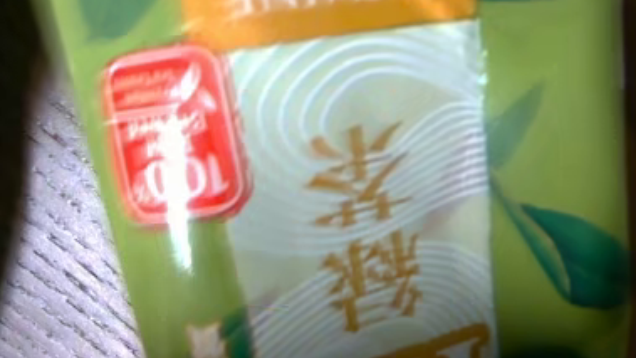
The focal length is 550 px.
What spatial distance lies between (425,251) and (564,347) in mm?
21

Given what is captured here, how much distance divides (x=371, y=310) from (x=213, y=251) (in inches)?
0.71

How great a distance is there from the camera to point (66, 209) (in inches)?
3.99

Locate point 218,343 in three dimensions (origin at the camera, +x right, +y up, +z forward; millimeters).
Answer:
(-10, -18, 61)

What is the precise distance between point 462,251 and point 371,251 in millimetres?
10

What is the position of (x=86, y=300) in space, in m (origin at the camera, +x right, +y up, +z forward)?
(-0.041, -0.022, 0.105)

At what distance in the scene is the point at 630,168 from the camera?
3.35 inches

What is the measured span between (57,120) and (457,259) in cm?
7.3

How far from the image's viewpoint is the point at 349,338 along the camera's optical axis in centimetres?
5.9

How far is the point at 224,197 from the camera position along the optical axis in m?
0.059

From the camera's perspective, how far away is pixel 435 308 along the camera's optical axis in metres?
0.059

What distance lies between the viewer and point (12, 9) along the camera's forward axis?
0.095 metres

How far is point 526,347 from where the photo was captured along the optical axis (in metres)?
0.060

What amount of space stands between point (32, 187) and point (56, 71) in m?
0.021

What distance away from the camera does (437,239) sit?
0.059 m

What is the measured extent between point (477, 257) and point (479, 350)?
11mm

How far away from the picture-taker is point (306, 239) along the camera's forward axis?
0.193ft

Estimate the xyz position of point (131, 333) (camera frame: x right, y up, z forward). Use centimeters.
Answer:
(-3.4, -2.8, 10.5)
